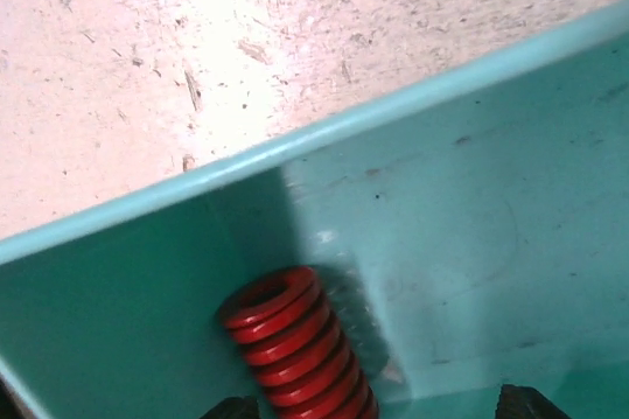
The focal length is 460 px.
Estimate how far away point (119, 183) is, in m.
0.136
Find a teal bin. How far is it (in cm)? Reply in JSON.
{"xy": [523, 220], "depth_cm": 12.2}
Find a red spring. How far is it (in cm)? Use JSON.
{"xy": [281, 319], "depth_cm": 12.6}
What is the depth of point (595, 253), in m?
0.124
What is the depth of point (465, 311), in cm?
13.8
